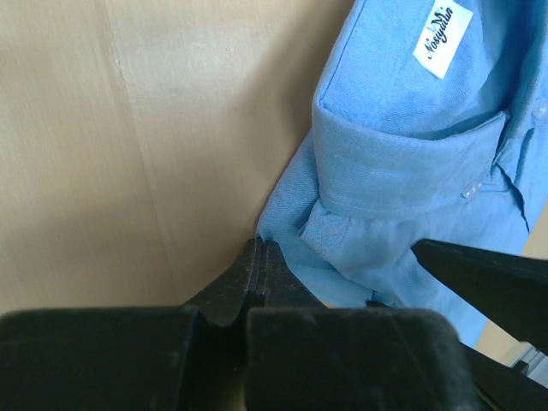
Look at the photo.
From the tips of the fingers, how far forward along the approach axis is the white label (millimeters)?
=> Something like 68 mm.
Looking at the image, how far left or right of the fingertips is the white label (millimeters)?
=> Should be 78 mm right.
Give the straight-line distance between the blue cloth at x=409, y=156 and the tool tip. Use millimeters.
=> 72 mm away.
